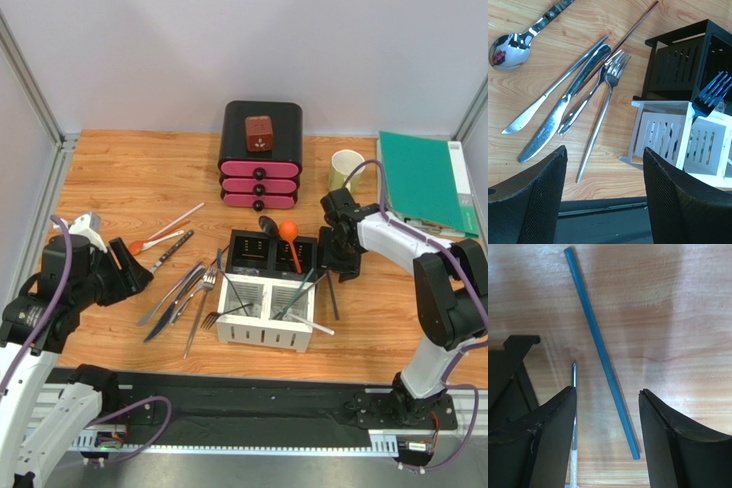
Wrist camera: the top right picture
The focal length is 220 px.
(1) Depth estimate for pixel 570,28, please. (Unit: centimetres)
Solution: about 33 centimetres
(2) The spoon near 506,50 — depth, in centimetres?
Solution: about 26 centimetres
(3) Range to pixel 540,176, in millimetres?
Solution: about 91 millimetres
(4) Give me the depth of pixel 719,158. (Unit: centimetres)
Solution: about 32 centimetres
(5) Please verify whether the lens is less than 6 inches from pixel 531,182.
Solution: yes
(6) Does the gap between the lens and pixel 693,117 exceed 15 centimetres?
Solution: yes
